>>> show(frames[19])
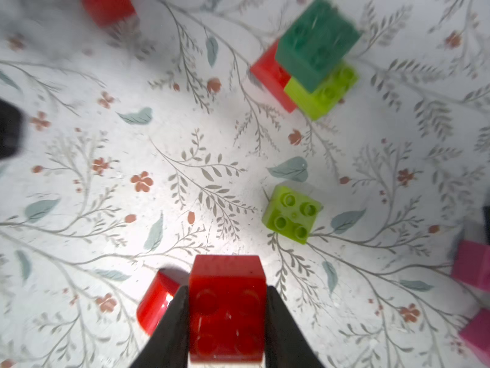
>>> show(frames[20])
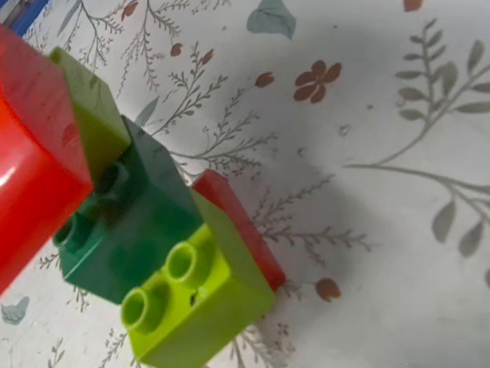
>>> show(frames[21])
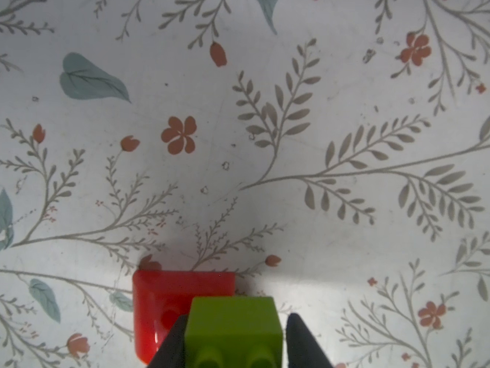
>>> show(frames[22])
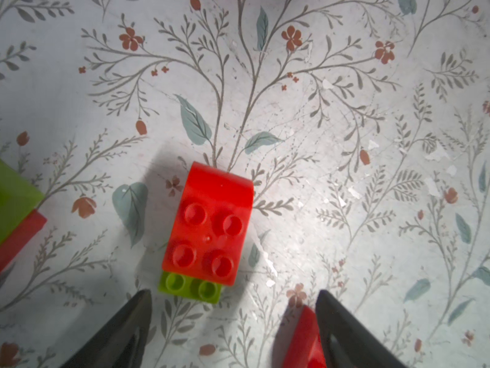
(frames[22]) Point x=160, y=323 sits 0.116 m from the camera.
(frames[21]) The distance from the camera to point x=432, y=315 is 0.122 m.
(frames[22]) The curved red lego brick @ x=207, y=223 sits 0.090 m from the camera.
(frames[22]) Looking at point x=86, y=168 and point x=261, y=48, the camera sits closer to point x=86, y=168.
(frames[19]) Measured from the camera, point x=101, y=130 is 0.155 m away.
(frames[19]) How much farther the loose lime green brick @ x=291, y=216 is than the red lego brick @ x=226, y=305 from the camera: 0.068 m.
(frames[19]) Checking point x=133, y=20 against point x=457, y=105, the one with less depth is point x=133, y=20.
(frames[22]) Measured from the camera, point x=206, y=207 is 0.089 m away.
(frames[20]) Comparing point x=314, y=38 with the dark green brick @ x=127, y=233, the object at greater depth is point x=314, y=38.
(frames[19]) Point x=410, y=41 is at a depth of 0.182 m.
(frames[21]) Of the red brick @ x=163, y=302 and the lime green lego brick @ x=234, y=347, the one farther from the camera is the red brick.
